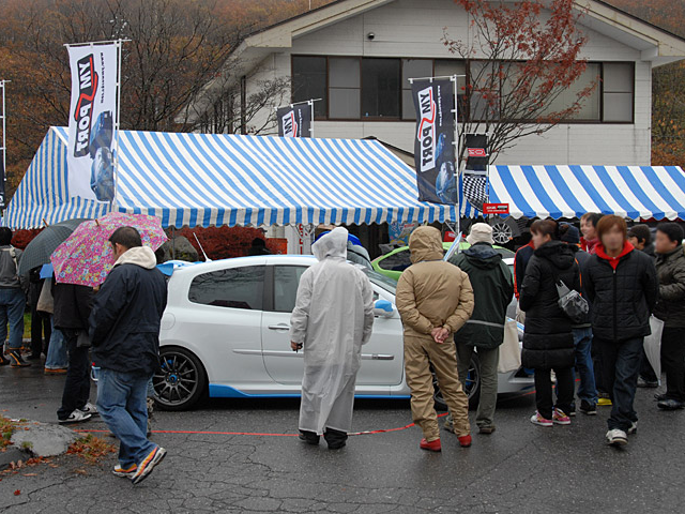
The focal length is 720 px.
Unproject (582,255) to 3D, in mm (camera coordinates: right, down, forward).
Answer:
(2369, -16, 7176)

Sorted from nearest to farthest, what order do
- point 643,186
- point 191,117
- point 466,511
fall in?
point 466,511, point 643,186, point 191,117

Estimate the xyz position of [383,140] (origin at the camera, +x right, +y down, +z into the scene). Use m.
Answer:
(1.18, -3.32, 20.70)

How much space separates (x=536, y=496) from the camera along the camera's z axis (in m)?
4.81

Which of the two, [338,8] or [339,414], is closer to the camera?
[339,414]

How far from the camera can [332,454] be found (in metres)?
5.77

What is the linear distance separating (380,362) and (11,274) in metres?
6.14

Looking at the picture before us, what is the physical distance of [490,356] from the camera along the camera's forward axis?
20.4 ft

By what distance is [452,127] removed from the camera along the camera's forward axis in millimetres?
12367

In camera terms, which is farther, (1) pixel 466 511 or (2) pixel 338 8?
(2) pixel 338 8

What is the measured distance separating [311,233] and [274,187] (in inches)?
122

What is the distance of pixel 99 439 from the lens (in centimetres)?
593

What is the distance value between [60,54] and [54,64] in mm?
320

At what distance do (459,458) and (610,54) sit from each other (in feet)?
61.8

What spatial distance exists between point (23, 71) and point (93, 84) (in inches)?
390

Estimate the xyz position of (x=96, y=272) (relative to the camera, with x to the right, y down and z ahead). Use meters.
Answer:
(-1.99, 0.13, 5.82)

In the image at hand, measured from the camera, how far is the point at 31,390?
8663mm

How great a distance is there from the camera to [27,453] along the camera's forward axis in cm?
554

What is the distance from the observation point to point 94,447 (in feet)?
18.8

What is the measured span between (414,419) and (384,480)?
77 cm

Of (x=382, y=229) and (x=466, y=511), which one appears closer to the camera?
(x=466, y=511)

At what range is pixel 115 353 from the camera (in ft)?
15.9

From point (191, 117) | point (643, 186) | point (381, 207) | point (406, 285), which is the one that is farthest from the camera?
point (191, 117)
